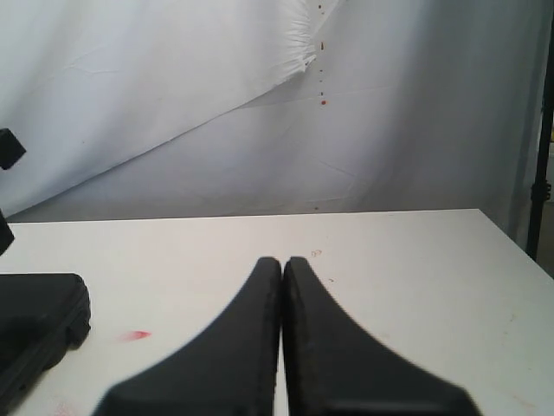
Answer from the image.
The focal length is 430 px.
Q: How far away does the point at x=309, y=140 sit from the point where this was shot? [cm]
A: 91.2 centimetres
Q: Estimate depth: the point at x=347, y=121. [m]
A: 0.897 metres
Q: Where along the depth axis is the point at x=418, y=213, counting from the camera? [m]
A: 0.689 metres
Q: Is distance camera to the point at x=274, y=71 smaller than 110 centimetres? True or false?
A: True
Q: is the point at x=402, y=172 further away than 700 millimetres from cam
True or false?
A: True
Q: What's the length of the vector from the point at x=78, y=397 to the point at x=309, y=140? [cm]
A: 65.4 centimetres
